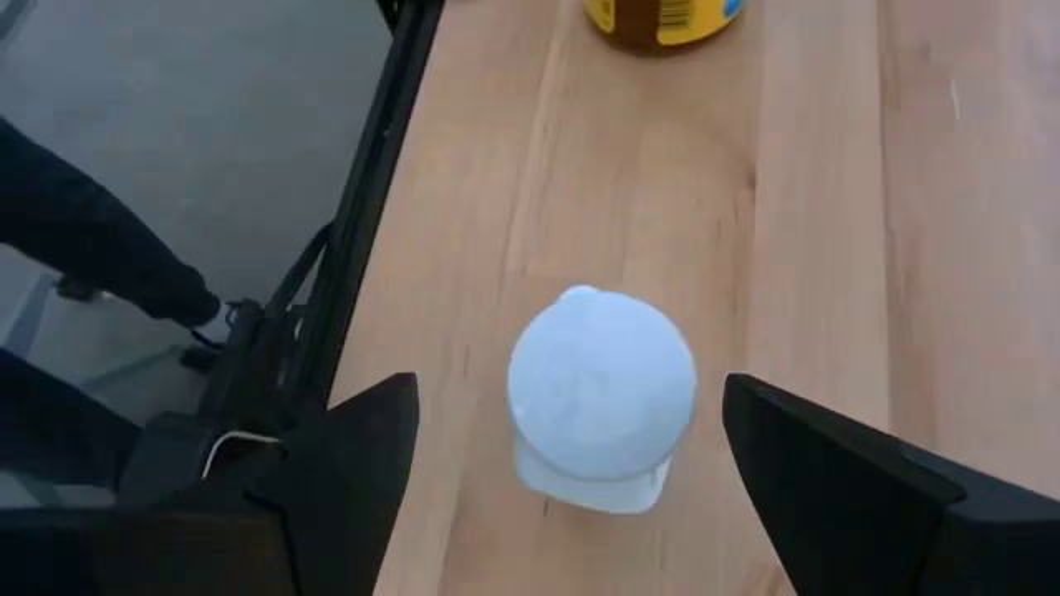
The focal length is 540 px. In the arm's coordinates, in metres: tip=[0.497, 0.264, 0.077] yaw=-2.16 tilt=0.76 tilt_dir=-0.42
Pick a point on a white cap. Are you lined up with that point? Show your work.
White cap: pixel (602, 366)
Where the gripper would land if lowered straight down: (577, 393)
Offset right in the image ~ 0.006 m
Offset up in the image ~ 0.005 m
Image right, in the arm's axes = (cos(yaw), sin(yaw)) = (cos(-2.16), sin(-2.16)) = (-0.556, -0.831)
Image up, in the arm's axes = (-sin(yaw), cos(yaw)) = (0.831, -0.556)
Move = offset right * image right + offset up * image up = 0.006 * (-0.556, -0.831) + 0.005 * (0.831, -0.556) = (0.001, -0.008) m
Goal = tip + move = (0.497, 0.264) + (0.001, -0.008) = (0.498, 0.256) m
Distance to move = sqrt(0.001**2 + (-0.008)**2) = 0.008 m
Lined up (within 0.02 m)? 0.008 < 0.02, so yes
